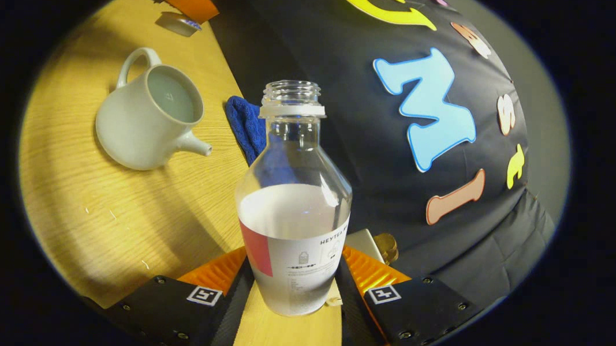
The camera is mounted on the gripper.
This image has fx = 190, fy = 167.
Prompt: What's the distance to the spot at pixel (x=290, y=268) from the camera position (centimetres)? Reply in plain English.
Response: Close to 7.5 cm.

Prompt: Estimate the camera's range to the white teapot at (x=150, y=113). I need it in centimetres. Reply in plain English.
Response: I'd estimate 7.0 cm.

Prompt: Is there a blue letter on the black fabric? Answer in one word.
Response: Yes

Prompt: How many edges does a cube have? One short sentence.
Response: A cube has twelve edges.

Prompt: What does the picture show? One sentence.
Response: A gripper is at a clear bottle with a label, with a pale teapot on a wooden surface to the left and colourful letters on black fabric to the right.

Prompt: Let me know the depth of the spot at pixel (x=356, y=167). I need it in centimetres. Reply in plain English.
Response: Roughly 44.4 cm from the viewpoint.

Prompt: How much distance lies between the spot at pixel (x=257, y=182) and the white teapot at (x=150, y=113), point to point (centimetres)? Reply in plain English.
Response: My estimate is 7.9 cm.

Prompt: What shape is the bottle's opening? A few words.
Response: Round, like a circle.

